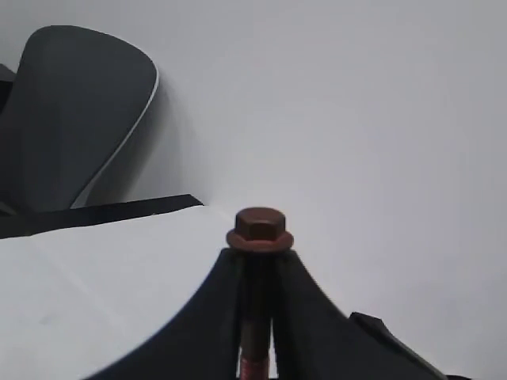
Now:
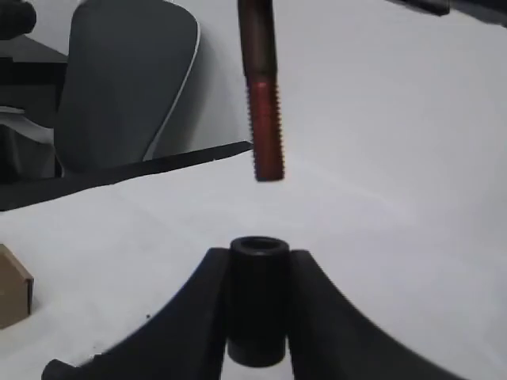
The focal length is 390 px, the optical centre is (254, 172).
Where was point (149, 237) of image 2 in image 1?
[58, 306]
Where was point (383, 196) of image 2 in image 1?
[319, 271]
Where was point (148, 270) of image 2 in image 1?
[48, 350]
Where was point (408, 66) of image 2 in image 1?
[352, 149]
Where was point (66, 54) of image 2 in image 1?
[14, 73]
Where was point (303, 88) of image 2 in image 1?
[253, 152]
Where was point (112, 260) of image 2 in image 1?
[8, 333]
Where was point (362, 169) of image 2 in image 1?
[301, 241]
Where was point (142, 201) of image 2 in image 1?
[60, 259]
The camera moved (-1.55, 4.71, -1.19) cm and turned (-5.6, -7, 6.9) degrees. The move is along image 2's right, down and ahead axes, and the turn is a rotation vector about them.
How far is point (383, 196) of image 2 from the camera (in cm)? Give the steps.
Same point in image 1: (319, 271)
Lens distortion: small
With the camera's turn undone = (319, 271) rotated by (5.6, 7, -6.9) degrees = (377, 222)
Shift in y = 222 − 196 = 26 px
Pixels from centre = 222 − 172 = 50 px
Depth = (focal length × move down − pixels from centre × move ahead) / shift = (390 × 4.71 − 50 × (-1.19)) / 26 = (1836.9 − (-59.5)) / 26 = 1896.4 / 26 = 72.9 cm
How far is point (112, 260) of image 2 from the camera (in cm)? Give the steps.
Same point in image 1: (8, 333)
Lens distortion: small
With the camera's turn undone = (8, 333) rotated by (5.6, 7, -6.9) degrees = (94, 304)
Shift in y = 304 − 260 = 44 px
Pixels from centre = 304 − 172 = 132 px
Depth = (focal length × move down − pixels from centre × move ahead) / shift = (390 × 4.71 − 132 × (-1.19)) / 44 = (1836.9 − (-157.08)) / 44 = 1993.98 / 44 = 45.3 cm
